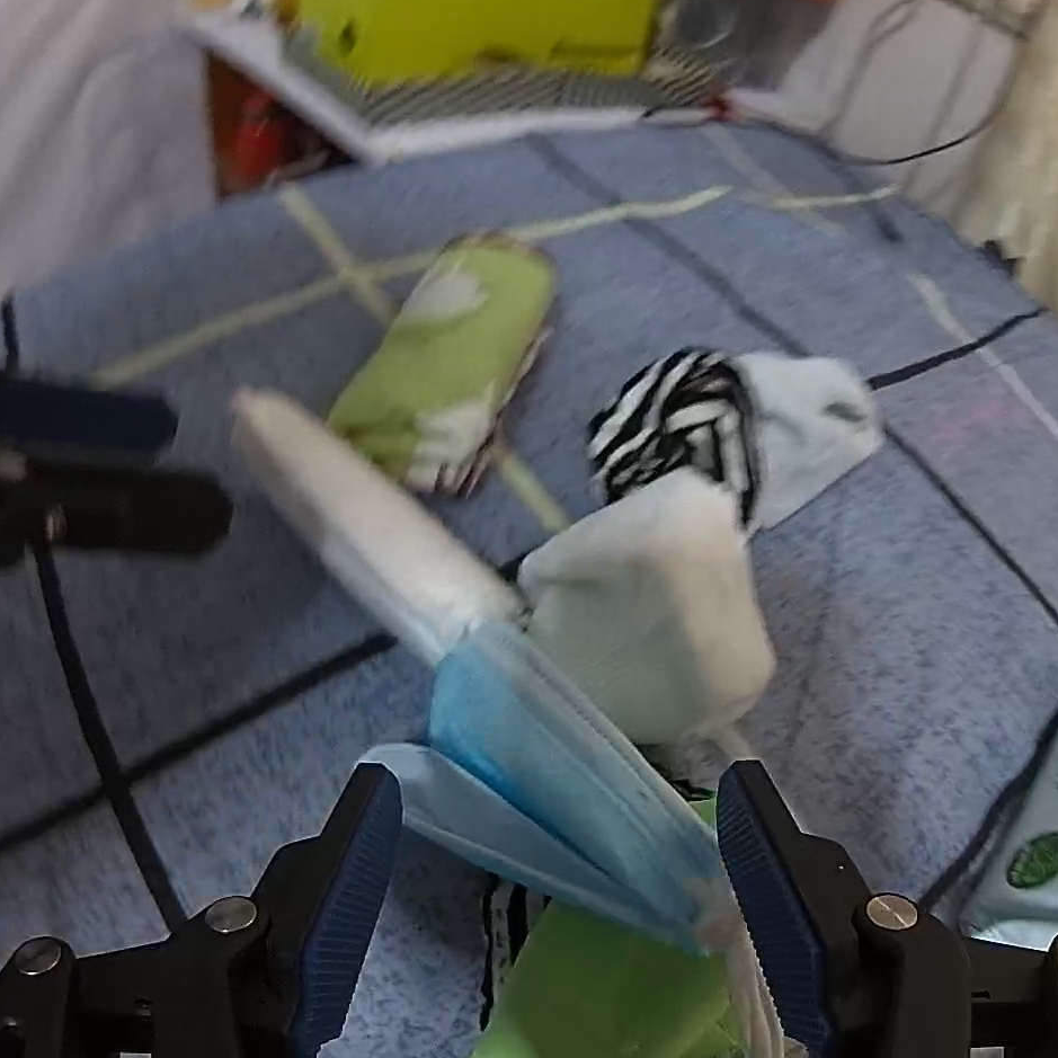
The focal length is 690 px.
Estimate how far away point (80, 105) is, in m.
0.616
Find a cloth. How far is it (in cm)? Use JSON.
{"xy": [641, 597], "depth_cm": 16.6}
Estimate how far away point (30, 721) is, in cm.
16.0
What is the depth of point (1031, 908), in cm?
14.7
